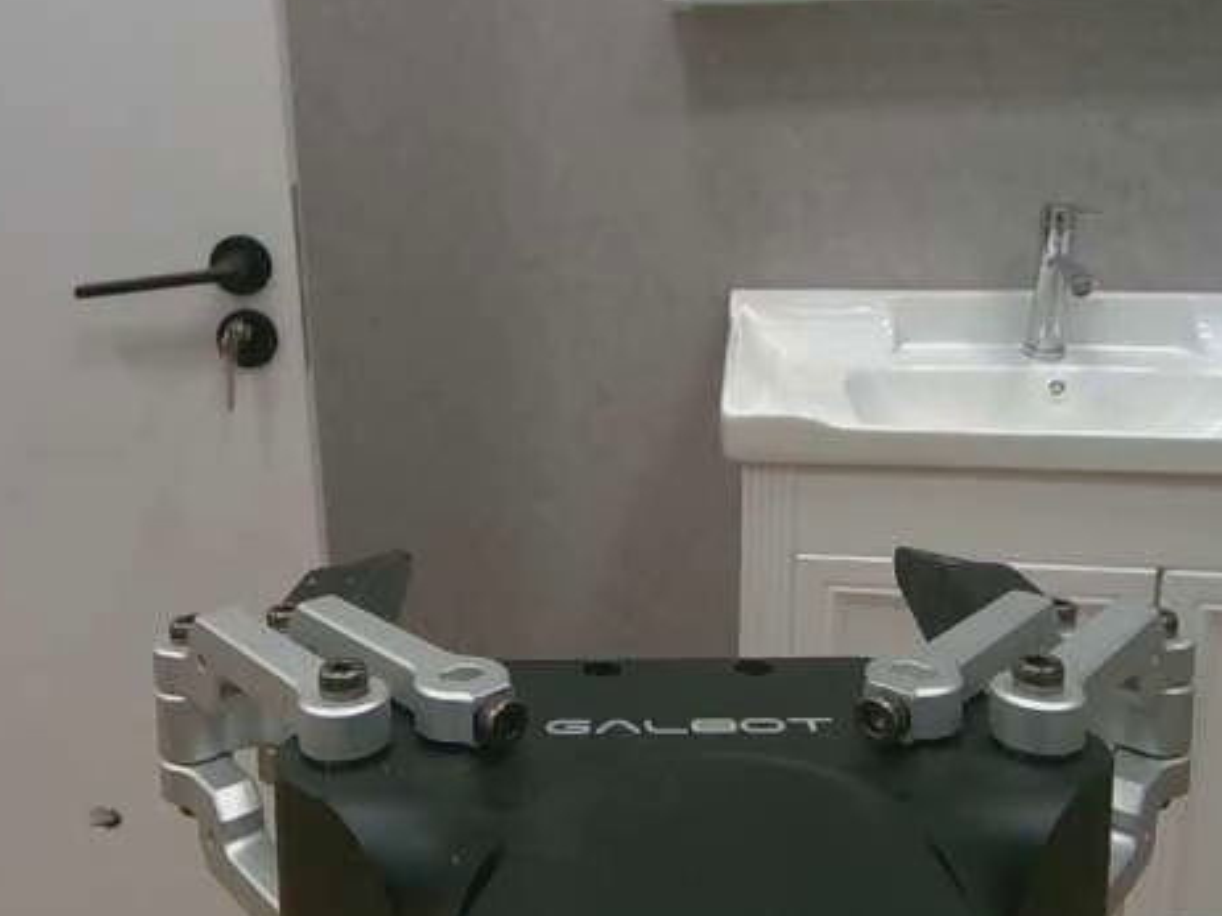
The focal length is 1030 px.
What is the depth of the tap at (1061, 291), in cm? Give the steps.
True size ≈ 18.9 cm
Edges: (1051, 359), (1075, 208)
Size in pixels = √((1075 − 1051)² + (359 − 208)²) = 153 px
Distance from the camera = focal length × true size ÷ size in pixels = 1030 × 18.9 ÷ 153 = 127.2 cm
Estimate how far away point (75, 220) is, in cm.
87.6
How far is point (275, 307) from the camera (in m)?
0.893
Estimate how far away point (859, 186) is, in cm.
133.6
